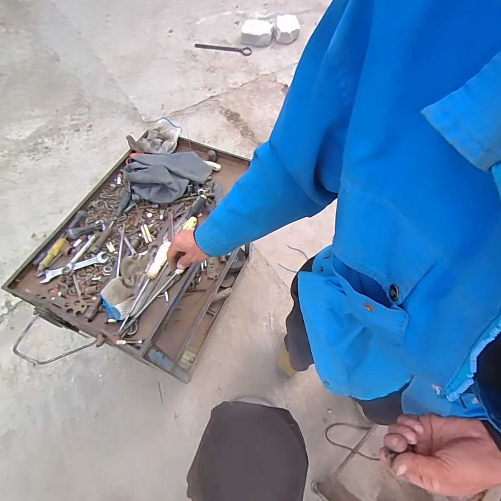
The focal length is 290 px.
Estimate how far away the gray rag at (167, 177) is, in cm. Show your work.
Opposite edges: (123, 177), (212, 172)
Real size across the view ≈ 26.5 cm
Size in the image = √((212 - 123)² + (177 - 172)²) = 89 px
Distance from the camera = focal length × real size / size in the image = 290 × 26.5 / 89 = 86.3 cm
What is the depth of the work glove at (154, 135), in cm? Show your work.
Opposite edges: (131, 150), (179, 127)
Real size across the view ≈ 17.3 cm
Size in the image = √((179 - 131)² + (150 - 127)²) = 53 px
Distance from the camera = focal length × real size / size in the image = 290 × 17.3 / 53 = 94.7 cm
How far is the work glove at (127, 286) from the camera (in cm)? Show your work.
Opposite edges: (140, 253), (113, 322)
Real size across the view ≈ 18.2 cm
Size in the image = √((140 - 113)² + (322 - 253)²) = 74 px
Distance from the camera = focal length × real size / size in the image = 290 × 18.2 / 74 = 71.3 cm
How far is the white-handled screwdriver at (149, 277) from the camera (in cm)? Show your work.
Opposite edges: (170, 241), (119, 332)
Real size across the view ≈ 25.8 cm
Size in the image = √((170 - 119)² + (332 - 241)²) = 104 px
Distance from the camera = focal length × real size / size in the image = 290 × 25.8 / 104 = 71.9 cm
